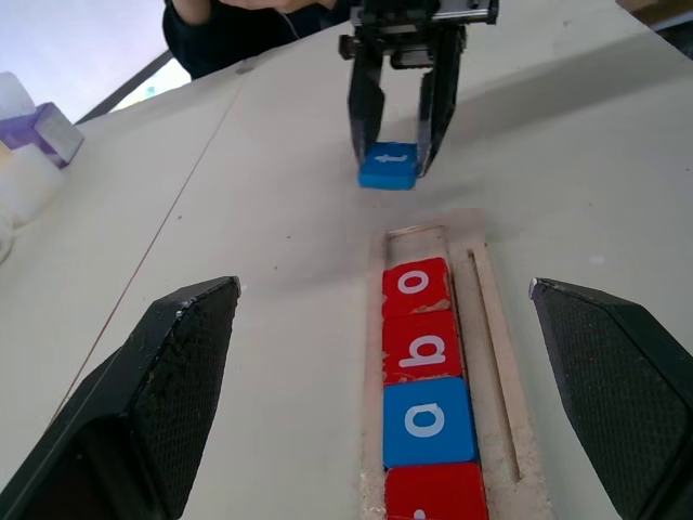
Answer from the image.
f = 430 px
Q1. Give me the depth of the spot at (22, 212).
(1) 43 cm (2) 77 cm
A1. (1)

Q2. So is the spot at (546, 101) further from the camera than 60 cm, would you say?
(1) Yes (2) No
A2. (2)

Q3. Tell me the distance from the viewpoint to the spot at (31, 185).
(1) 86 cm (2) 44 cm
A3. (2)

Q4. Estimate, in the real 3D scene, the distance from the spot at (31, 185) to the spot at (196, 338).
(1) 48 cm (2) 78 cm (3) 30 cm (4) 18 cm
A4. (1)

Q5. How much distance separates the camera from the spot at (22, 94)?
(1) 50 cm (2) 25 cm (3) 71 cm (4) 36 cm
A5. (1)

Q6. the camera and the spot at (162, 493) more than 3.6 cm apart?
(1) No (2) Yes
A6. (2)

Q7. The spot at (373, 30) — depth?
(1) 33 cm (2) 51 cm (3) 22 cm
A7. (3)

Q8. the depth at the spot at (196, 338)?
(1) 8 cm (2) 18 cm (3) 12 cm
A8. (1)

